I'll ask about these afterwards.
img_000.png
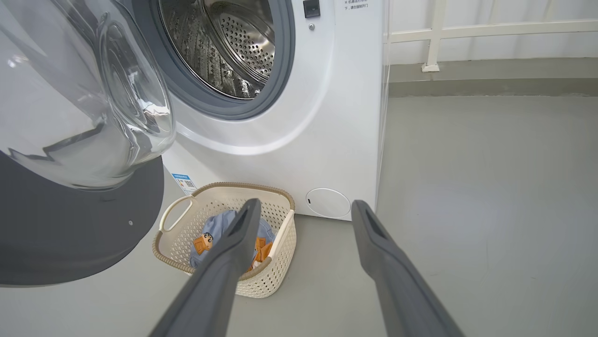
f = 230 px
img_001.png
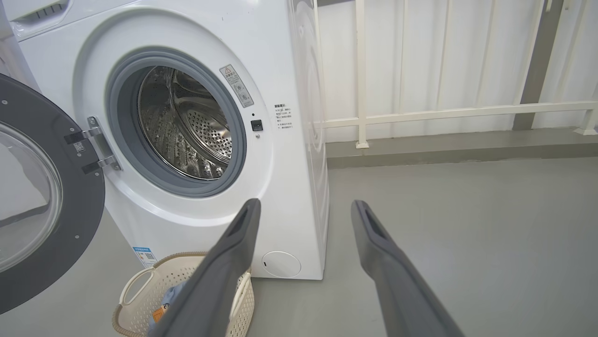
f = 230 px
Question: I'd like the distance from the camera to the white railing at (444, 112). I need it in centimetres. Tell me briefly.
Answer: Close to 110.7 cm.

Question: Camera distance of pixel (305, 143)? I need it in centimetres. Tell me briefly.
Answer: Roughly 45.0 cm.

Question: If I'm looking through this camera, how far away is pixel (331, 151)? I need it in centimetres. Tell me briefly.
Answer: Looks like 124.3 cm.

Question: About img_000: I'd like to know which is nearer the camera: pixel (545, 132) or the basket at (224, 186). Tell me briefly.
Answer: The basket at (224, 186) is nearer the lens.

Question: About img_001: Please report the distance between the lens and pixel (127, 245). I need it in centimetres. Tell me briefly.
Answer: That's 90.6 cm.

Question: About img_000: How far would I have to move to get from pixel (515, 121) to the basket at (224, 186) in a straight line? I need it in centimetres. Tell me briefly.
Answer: approx 95.7 cm

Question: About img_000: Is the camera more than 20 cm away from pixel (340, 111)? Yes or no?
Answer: yes

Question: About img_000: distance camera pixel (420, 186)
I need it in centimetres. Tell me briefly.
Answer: 62.2 cm.

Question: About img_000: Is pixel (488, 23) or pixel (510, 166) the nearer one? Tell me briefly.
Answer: Pixel (510, 166) is closer to the camera.

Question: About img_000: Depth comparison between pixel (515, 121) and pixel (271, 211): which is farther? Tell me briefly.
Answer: That's pixel (515, 121).

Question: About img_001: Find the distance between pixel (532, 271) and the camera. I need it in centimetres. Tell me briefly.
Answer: 55.6 cm, roughly.

